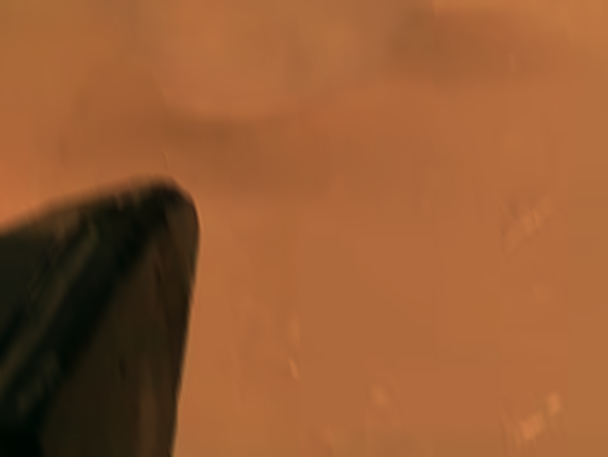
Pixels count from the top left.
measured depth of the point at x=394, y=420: 162 mm
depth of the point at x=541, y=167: 189 mm
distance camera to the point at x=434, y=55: 211 mm
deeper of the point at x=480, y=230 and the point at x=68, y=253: The point at x=480, y=230
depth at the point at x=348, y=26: 207 mm
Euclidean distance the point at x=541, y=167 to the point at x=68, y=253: 140 mm
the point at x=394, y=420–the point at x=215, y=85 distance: 98 mm
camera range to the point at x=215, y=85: 214 mm
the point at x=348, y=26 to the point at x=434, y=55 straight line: 24 mm
